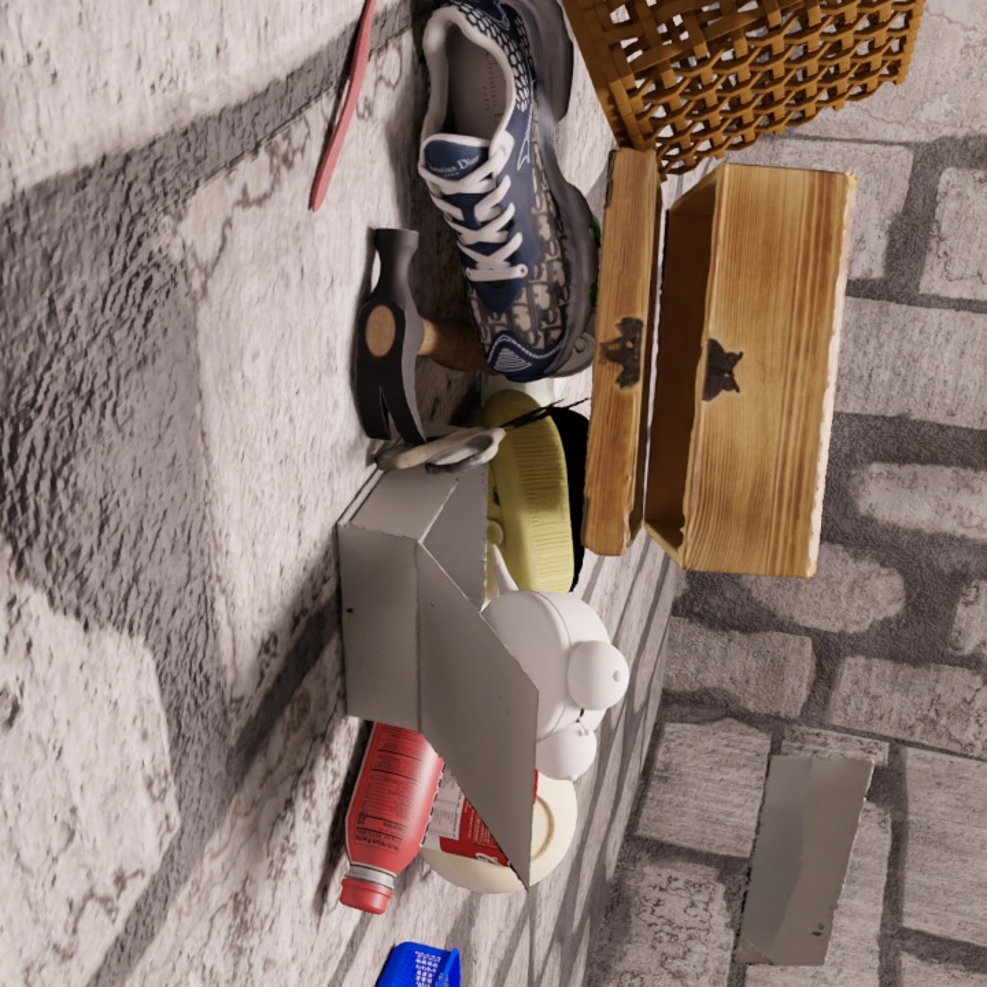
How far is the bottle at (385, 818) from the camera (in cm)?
92.9
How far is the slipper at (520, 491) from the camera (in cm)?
108.5
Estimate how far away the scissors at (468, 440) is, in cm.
86.3
